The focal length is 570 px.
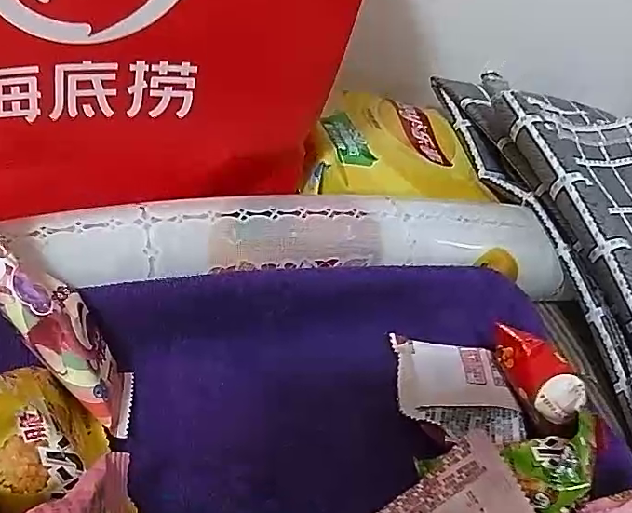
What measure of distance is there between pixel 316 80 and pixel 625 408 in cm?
23.7

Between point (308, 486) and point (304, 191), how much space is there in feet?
0.54

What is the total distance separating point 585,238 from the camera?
30.0 centimetres

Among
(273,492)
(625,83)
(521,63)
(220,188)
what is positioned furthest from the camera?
(625,83)

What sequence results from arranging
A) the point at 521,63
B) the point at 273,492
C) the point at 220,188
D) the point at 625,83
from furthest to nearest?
1. the point at 625,83
2. the point at 521,63
3. the point at 220,188
4. the point at 273,492

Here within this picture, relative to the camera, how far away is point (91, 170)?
0.25m

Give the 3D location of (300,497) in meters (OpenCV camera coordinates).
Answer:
(-0.005, 0.088, 0.198)

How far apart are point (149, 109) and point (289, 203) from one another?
74 mm

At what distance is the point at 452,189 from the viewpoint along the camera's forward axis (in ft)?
1.19

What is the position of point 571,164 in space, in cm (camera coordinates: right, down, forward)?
(14.7, -6.2, 30.9)

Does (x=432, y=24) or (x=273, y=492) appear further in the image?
(x=432, y=24)

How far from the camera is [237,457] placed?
0.666ft

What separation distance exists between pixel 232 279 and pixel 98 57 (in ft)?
0.36

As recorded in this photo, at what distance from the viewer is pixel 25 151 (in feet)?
0.75

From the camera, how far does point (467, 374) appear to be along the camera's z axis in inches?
9.69

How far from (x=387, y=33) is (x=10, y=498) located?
37.8 cm

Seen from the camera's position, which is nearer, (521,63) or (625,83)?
(521,63)

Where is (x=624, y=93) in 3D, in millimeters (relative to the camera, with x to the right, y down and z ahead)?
(321, -191, 524)

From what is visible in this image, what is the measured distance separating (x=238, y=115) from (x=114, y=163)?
0.195ft

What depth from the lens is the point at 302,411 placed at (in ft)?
0.74

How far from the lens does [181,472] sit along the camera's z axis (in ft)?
0.63

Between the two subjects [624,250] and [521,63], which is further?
[521,63]

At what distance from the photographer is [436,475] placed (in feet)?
0.63
